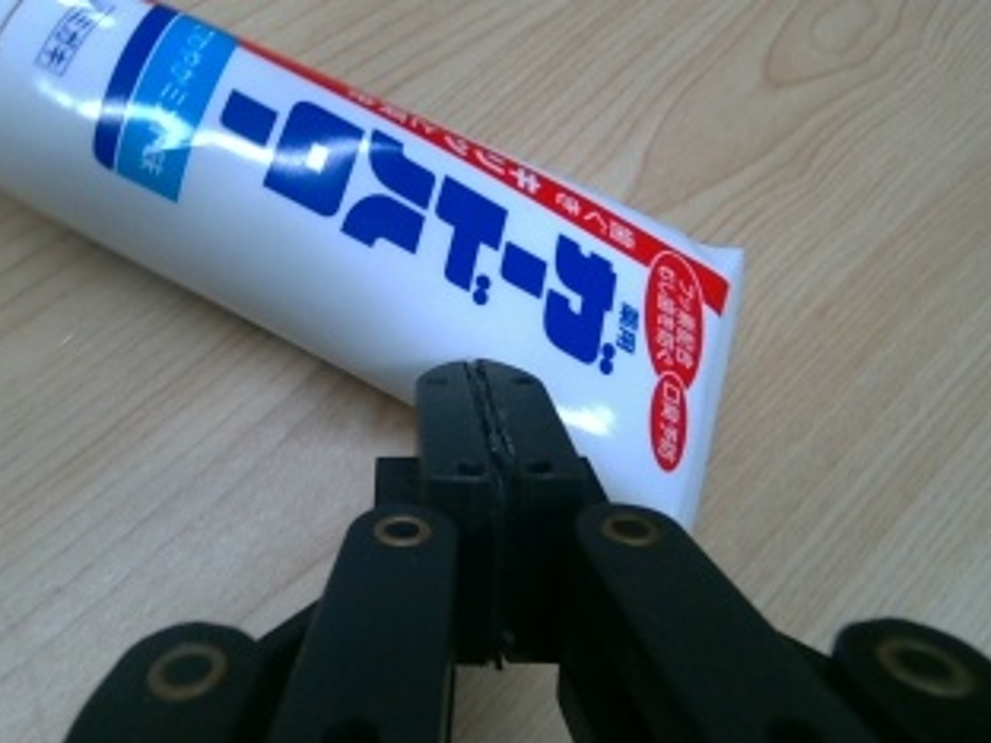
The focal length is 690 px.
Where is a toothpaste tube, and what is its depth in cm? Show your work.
Location: (363, 230)
Endpoints: (244, 313), (342, 85)
Size in the image = √((342 − 244)² + (313 − 85)²) = 248 px
Real size ≈ 4.0 cm
Distance = focal length × real size ÷ size in the image = 690 × 4.0 ÷ 248 = 11.1 cm
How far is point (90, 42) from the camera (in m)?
0.102
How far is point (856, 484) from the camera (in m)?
0.129
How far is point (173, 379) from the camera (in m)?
0.124
